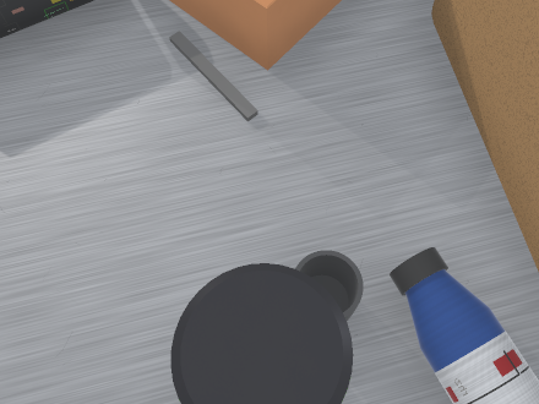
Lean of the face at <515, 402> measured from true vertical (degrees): 85
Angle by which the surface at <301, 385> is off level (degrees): 0
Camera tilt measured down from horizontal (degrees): 67
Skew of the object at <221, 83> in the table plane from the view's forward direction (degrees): 39
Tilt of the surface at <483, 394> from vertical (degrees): 55
